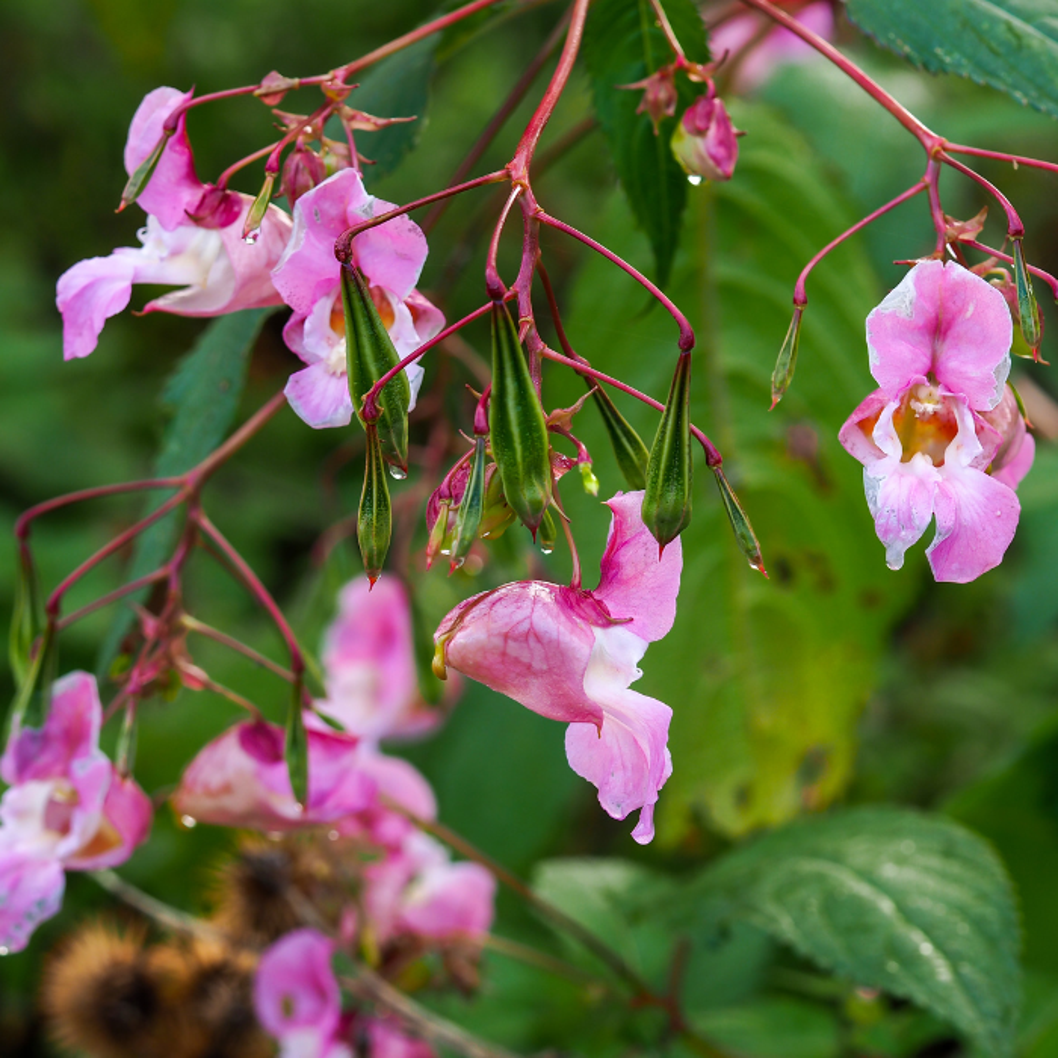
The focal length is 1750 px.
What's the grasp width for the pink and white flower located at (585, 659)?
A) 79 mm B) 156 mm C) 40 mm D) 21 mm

D)

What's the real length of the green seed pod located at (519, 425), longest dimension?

21 mm

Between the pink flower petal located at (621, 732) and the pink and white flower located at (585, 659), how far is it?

10 mm

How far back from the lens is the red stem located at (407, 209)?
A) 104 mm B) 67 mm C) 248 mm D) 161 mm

D)

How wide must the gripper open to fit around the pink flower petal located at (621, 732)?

10 mm

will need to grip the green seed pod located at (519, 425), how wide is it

5 mm

